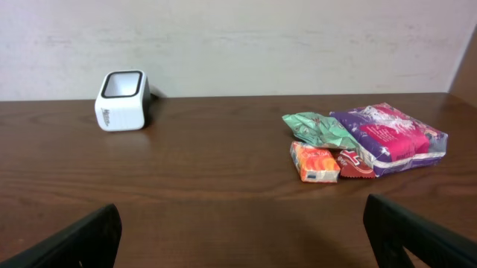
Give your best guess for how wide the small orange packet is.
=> about 0.066 m
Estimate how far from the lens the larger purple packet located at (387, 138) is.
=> about 0.339 m
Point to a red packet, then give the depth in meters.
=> (357, 165), 0.340 m
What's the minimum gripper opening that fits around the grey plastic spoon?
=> grey plastic spoon not visible
